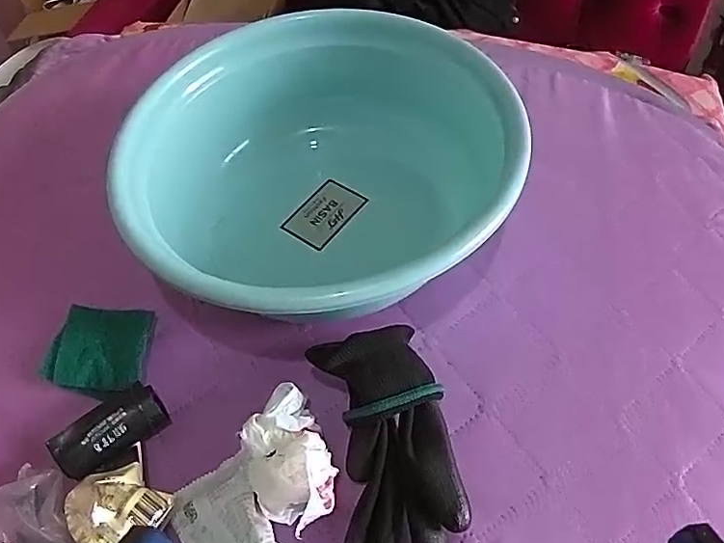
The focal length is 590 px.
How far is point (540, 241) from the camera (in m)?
0.43
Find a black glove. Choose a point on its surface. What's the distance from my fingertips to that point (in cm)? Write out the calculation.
Where the fingertips would meet: pixel (430, 521), depth: about 12.9 cm
Black glove: pixel (400, 448), depth: about 32.6 cm
Forward = object depth - fingertip depth = 32.6 - 12.9 = 19.7 cm
Right of the fingertips: about -1.5 cm
Down from the fingertips: about 1.4 cm
Straight-line distance = sqrt(forward^2 + right^2 + down^2) = sqrt(19.7^2 + (-1.5)^2 + 1.4^2) = 19.8 cm
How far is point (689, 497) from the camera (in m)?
0.34
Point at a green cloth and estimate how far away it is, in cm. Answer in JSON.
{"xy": [95, 353], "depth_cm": 36.6}
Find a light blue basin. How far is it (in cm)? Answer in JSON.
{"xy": [315, 166], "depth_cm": 44.9}
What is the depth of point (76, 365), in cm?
35.8
